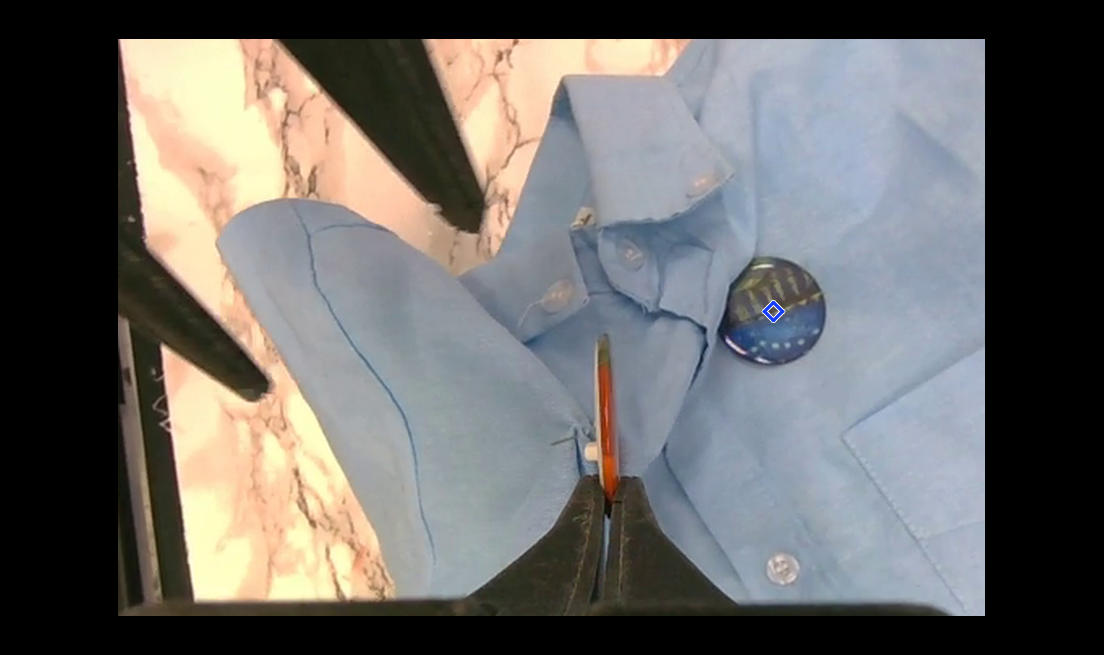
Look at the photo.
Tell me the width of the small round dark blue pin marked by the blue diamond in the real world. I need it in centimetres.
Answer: The small round dark blue pin marked by the blue diamond: about 3.8 cm.
